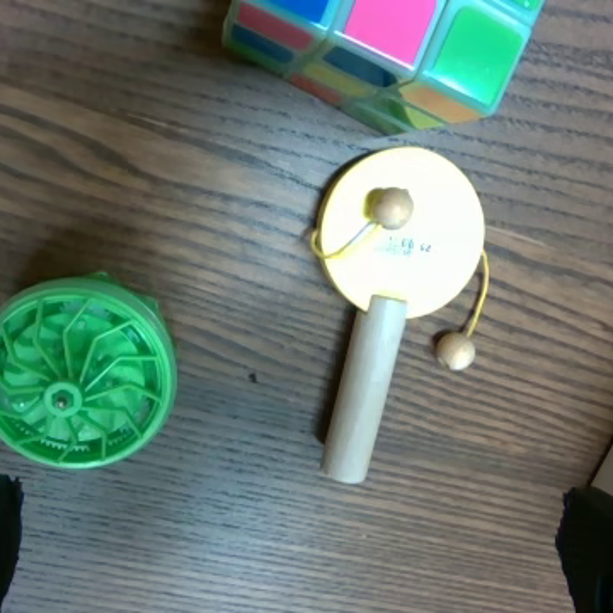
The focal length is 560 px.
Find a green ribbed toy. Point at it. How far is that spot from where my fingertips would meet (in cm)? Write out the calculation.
Where the fingertips would meet: at (288, 503), depth ~ 9.5 cm
Green ribbed toy: at (74, 355), depth ~ 14.1 cm
Ahead = object depth - fingertip depth = 14.1 - 9.5 = 4.6 cm
Right of the fingertips ~ -5.5 cm
Down from the fingertips ~ -2.2 cm
Distance = sqrt(ahead**2 + right**2 + down**2) = sqrt(4.6**2 + (-5.5)**2 + (-2.2)**2) = 7.5 cm
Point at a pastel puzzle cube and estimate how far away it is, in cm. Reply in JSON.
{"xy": [406, 60], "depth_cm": 10.4}
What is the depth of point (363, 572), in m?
0.200
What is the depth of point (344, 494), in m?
0.191
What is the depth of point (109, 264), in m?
0.160
